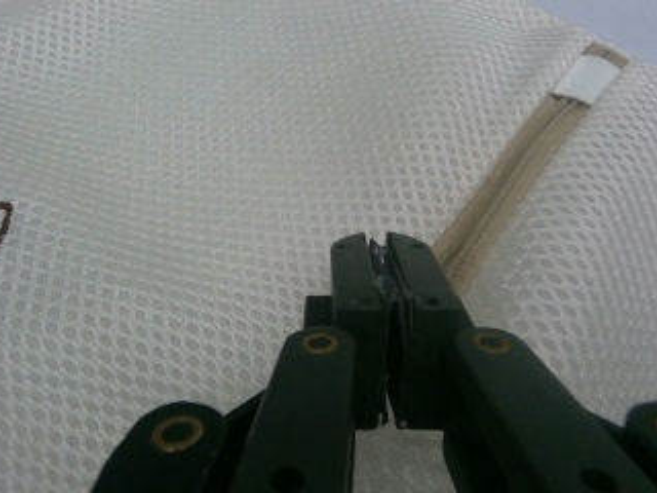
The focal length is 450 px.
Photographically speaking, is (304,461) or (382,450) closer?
(304,461)

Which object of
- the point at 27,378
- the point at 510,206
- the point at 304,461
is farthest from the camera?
the point at 510,206

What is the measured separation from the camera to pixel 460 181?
0.428 feet

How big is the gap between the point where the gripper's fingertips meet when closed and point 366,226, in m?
0.015

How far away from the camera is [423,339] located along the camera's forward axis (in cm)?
7.5

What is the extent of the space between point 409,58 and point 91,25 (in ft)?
0.382

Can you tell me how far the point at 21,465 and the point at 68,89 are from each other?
0.377 ft

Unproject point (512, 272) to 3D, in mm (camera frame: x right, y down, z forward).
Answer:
(47, 7, 114)

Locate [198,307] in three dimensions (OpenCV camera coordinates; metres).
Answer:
(-0.033, 0.016, 0.115)

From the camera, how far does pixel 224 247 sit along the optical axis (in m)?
0.124

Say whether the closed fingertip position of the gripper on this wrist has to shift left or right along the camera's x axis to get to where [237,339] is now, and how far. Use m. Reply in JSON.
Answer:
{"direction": "left", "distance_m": 0.031}

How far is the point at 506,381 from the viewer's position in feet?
0.202

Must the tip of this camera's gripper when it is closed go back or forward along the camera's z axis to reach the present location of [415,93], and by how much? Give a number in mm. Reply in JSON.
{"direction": "forward", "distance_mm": 33}

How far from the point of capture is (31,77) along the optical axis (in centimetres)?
15.2

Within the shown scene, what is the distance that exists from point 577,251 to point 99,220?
131mm

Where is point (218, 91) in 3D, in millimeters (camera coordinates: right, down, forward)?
(-37, -52, 151)

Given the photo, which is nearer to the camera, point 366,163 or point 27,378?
point 27,378

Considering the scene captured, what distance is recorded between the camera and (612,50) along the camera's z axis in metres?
0.156

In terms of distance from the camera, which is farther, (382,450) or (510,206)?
(510,206)

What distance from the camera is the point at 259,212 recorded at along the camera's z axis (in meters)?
0.129

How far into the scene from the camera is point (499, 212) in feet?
0.413

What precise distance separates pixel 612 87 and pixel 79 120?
0.574ft

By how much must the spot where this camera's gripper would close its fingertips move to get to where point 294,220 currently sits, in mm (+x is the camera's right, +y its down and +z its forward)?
(-21, -14, 16)

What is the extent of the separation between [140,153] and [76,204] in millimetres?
24

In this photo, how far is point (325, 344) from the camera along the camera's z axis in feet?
0.240

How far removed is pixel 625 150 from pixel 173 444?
14.2cm

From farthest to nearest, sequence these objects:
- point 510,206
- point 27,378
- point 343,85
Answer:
point 343,85 > point 510,206 > point 27,378
